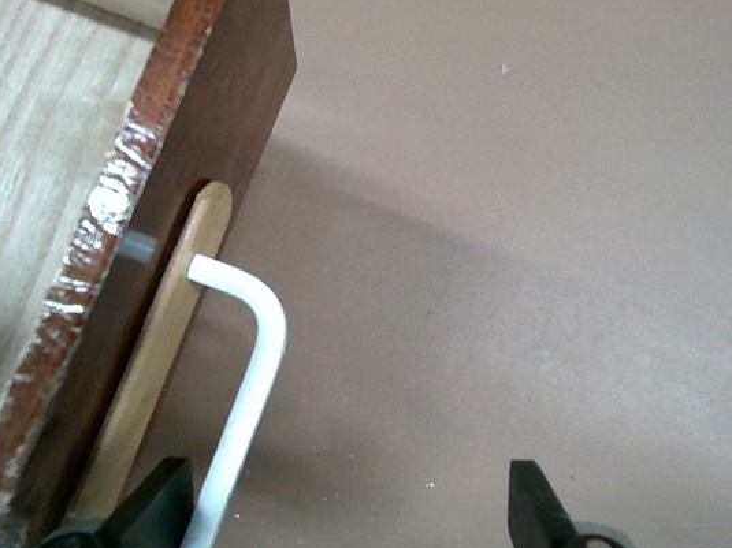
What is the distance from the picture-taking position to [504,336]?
0.284m

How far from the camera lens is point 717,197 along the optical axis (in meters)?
0.294

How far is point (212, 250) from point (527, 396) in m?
0.196

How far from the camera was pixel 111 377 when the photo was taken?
0.431ft

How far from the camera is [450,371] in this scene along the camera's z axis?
28.2cm

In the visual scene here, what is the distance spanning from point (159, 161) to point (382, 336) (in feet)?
0.604

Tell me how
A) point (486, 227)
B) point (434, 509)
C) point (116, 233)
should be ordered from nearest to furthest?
1. point (116, 233)
2. point (434, 509)
3. point (486, 227)

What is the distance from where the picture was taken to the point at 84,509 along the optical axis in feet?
0.438

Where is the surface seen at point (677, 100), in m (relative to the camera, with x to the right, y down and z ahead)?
(0.182, -0.101, 0.303)

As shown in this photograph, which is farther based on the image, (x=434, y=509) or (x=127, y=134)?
(x=434, y=509)

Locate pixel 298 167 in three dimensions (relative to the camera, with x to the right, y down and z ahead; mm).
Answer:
(-37, -59, 299)

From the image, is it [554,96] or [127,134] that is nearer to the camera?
[127,134]

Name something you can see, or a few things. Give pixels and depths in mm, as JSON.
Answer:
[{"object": "handle", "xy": [252, 379], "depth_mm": 132}]

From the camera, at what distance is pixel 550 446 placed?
0.903 feet

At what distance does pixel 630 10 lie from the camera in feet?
1.020

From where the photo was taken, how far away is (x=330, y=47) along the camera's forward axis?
0.309 metres

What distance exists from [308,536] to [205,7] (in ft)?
0.806

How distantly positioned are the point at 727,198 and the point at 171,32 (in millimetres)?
304
